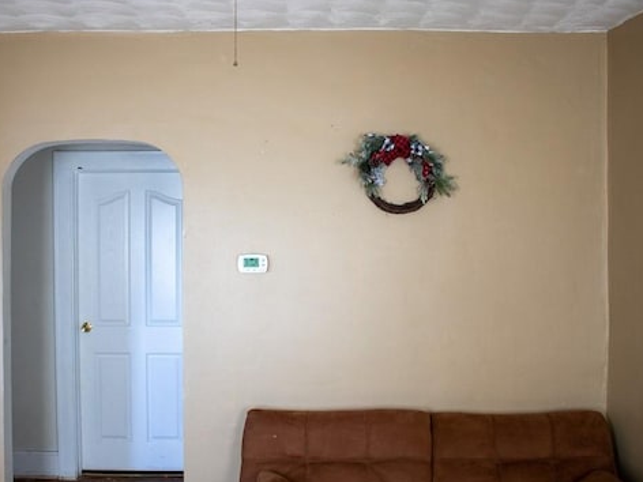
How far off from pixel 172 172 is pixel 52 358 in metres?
1.37

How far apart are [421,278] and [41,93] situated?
2.02 meters

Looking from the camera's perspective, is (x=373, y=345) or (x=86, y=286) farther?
(x=86, y=286)

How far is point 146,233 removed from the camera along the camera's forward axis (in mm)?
3662

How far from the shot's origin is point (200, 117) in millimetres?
2872

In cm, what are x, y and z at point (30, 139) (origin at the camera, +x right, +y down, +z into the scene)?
(-139, -49, 284)

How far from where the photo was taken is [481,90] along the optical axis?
2.94 meters

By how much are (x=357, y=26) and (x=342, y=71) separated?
0.21 metres

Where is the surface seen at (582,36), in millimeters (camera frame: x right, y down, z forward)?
(1235, -972, 2981)

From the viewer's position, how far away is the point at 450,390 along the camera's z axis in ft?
9.56

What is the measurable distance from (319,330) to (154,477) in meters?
1.65

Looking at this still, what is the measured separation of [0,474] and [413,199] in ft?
7.83

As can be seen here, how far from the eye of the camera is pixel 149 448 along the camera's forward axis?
12.1 ft

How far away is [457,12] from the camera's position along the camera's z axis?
2722 mm

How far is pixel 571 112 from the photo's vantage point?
2.97 m

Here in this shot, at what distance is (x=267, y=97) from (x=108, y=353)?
1.90 metres

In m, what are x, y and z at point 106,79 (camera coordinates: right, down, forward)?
(-1.02, -0.77, 2.85)

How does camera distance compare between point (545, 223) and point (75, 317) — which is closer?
point (545, 223)

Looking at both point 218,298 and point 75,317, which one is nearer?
point 218,298

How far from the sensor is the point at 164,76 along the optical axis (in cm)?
287

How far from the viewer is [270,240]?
288cm
